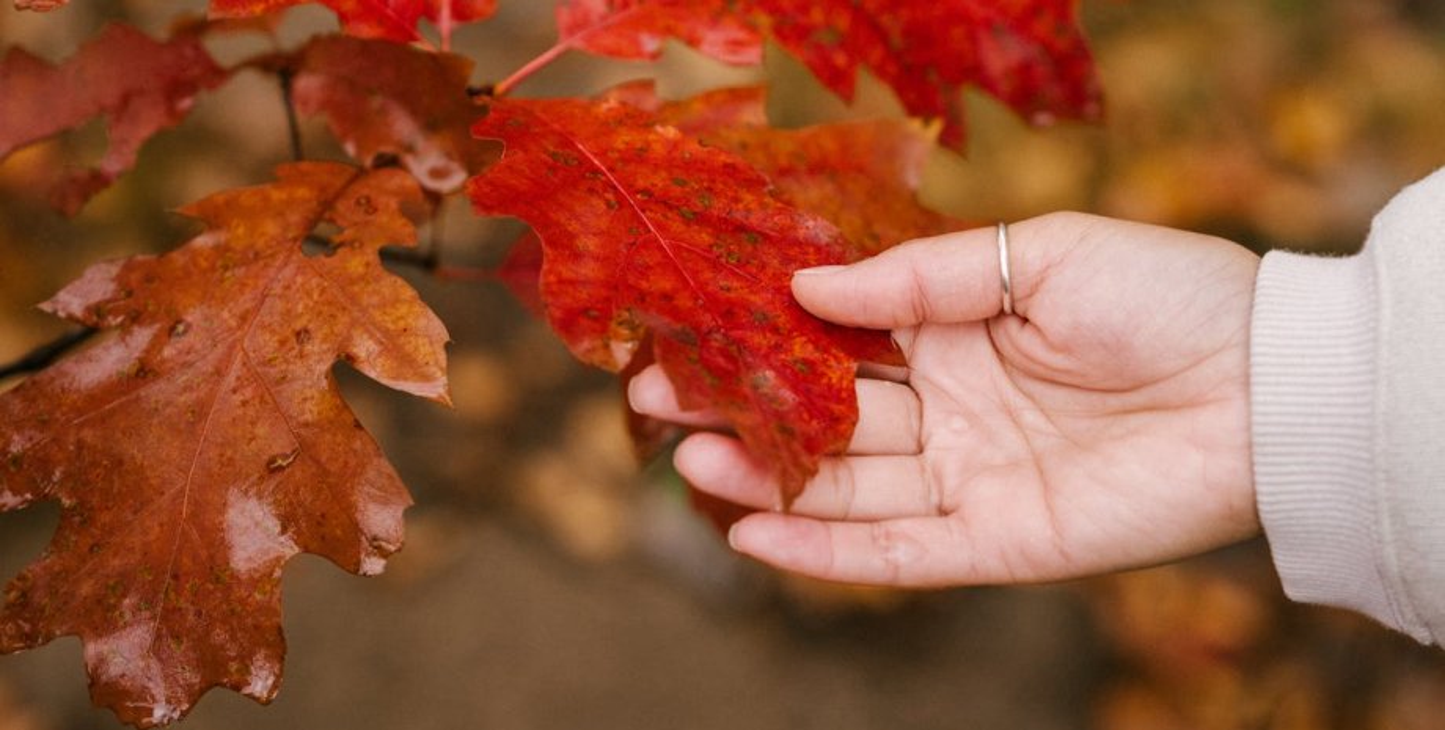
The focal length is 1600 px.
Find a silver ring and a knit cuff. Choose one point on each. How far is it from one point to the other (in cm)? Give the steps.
Silver ring: at (1004, 269), depth ≈ 38.3 cm
Knit cuff: at (1320, 427), depth ≈ 38.1 cm
Difference across the image ≈ 8.4 cm
Depth difference = 38.3 − 38.1 = 0.2 cm
Straight-line distance = √(difference across the image² + depth difference²) = √(8.4² + 0.2²) = 8.4 cm
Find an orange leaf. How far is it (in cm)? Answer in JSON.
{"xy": [819, 164], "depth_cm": 38.1}
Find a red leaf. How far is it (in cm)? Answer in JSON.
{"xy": [679, 269], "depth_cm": 33.5}
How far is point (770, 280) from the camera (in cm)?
34.2
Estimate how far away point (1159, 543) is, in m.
0.40
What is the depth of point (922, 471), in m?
0.41
